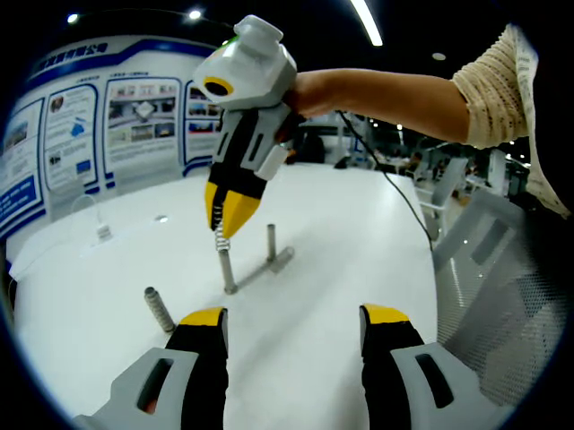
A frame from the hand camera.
Looking at this photo, what's the depth of the surface at column 327, row 253?
Roughly 30.0 centimetres from the viewpoint.

How much further away from here is the surface at column 164, row 118 than the surface at column 283, row 377?
Something like 144.1 centimetres.

Say the depth of the surface at column 334, row 193.
67.2 centimetres.

How far does the surface at column 423, row 314 lie from the point of view of this shot?
About 16.3 centimetres.

Compute the depth of the surface at column 418, row 287 in camera coordinates.
Somewhere near 20.9 centimetres.

Give the depth of the surface at column 375, row 73 relative to the camera.
Roughly 15.2 centimetres.

